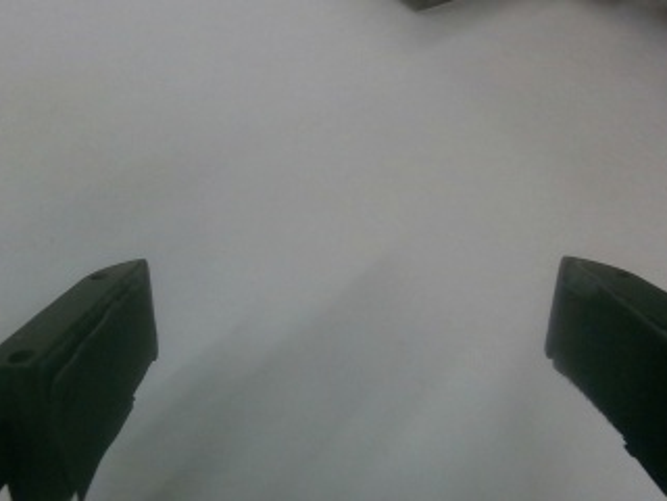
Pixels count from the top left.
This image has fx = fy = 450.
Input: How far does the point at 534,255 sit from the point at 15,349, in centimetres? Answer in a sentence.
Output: As the crow flies, the point at 15,349 to the point at 534,255 is 16.9 cm.
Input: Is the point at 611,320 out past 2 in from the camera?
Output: Yes.
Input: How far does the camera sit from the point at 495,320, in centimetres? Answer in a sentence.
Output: Looking through the camera, the point at 495,320 is about 15.8 cm away.
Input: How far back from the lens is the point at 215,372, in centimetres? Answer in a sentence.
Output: The range from the camera to the point at 215,372 is 12.7 cm.
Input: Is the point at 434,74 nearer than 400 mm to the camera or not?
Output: Yes.
